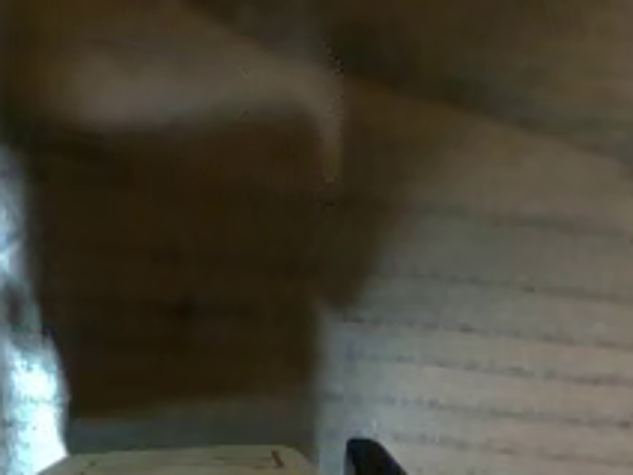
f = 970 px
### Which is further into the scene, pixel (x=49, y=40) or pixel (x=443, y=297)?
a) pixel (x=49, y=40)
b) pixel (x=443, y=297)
b)

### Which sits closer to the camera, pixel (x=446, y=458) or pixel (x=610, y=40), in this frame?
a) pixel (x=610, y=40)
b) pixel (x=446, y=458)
a)

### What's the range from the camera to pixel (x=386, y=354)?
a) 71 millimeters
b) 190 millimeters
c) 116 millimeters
c)

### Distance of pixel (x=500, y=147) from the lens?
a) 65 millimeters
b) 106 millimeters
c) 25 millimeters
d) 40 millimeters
b)

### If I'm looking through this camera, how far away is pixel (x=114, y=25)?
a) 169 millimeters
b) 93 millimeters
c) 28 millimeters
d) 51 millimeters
b)

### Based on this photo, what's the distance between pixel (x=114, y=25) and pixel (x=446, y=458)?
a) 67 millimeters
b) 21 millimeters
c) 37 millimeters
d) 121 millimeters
a)

